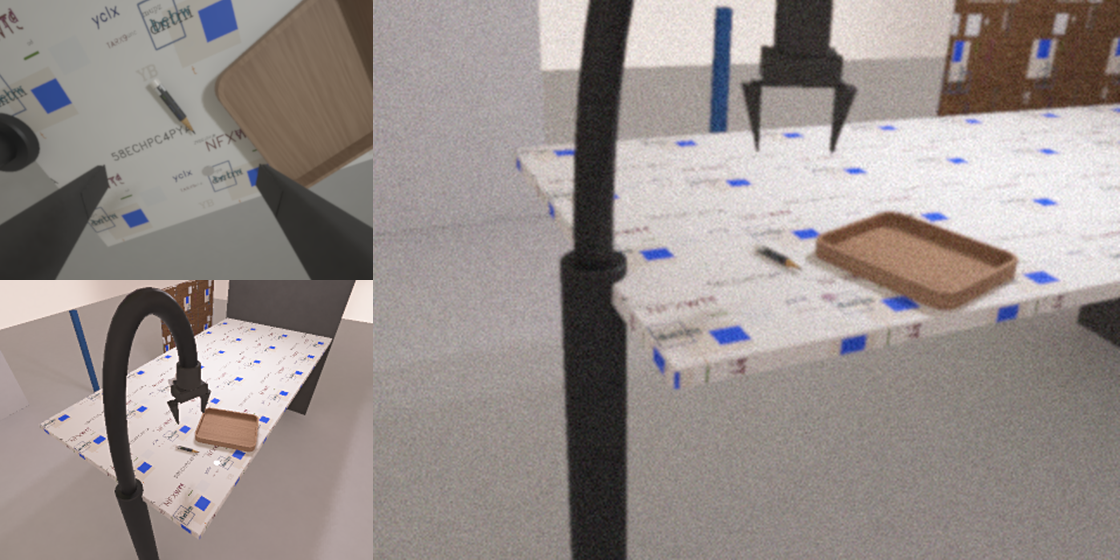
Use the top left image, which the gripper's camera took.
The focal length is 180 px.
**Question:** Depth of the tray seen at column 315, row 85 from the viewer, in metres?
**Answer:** ~0.261m

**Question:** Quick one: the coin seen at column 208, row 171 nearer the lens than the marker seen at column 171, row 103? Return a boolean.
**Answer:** False

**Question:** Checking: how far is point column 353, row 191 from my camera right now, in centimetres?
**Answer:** ~123.8cm

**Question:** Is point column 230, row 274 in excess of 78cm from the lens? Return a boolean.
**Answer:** True

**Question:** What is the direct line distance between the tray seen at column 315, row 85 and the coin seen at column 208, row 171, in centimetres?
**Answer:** ~20.5cm

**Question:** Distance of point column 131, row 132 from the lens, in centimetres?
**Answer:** ~27.7cm

